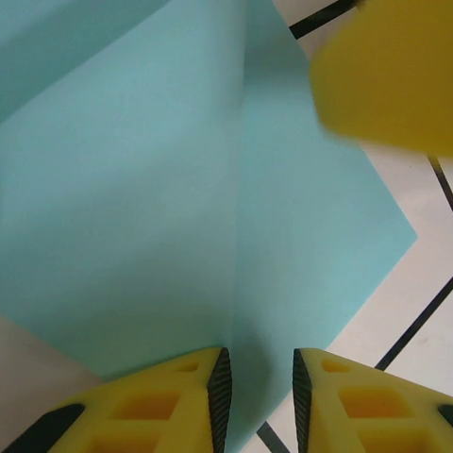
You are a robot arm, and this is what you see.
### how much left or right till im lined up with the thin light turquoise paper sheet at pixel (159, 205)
Left: 0.024 metres

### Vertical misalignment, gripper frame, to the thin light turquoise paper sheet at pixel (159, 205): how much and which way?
Up: 0.038 metres

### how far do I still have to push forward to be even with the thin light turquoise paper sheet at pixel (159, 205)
~0.013 metres

